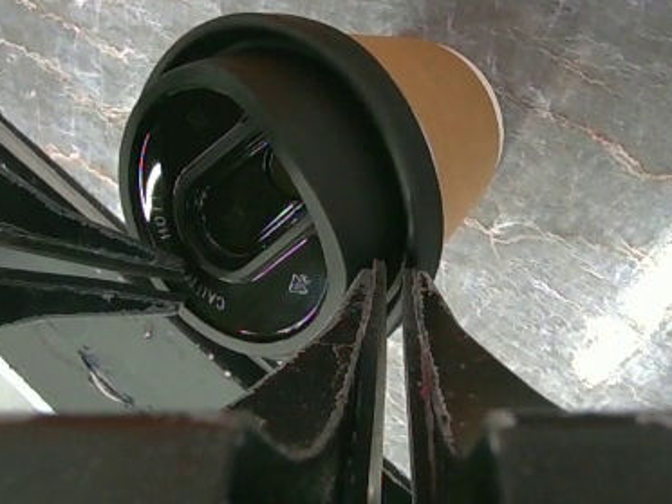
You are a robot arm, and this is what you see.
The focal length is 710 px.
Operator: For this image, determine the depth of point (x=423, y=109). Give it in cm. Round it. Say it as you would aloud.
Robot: Sixteen centimetres
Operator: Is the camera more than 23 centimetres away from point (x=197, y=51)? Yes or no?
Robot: No
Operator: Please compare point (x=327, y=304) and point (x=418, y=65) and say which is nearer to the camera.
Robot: Point (x=327, y=304)
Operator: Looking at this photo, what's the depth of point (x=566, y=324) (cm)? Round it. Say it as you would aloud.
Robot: Twenty-four centimetres
